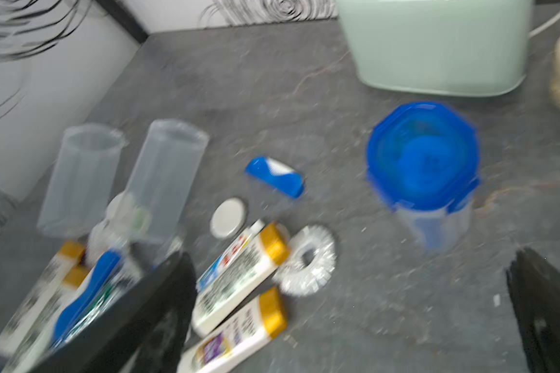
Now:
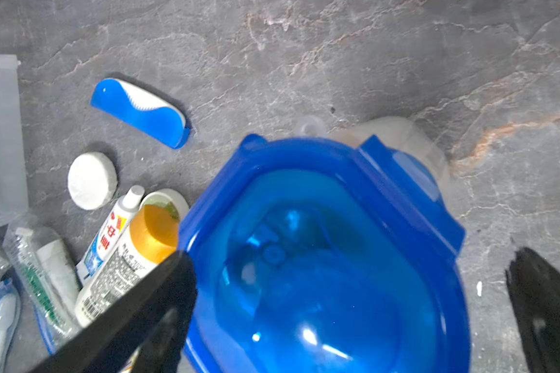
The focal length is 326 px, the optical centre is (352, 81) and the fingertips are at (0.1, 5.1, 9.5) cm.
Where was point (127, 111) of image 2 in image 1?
[266, 175]
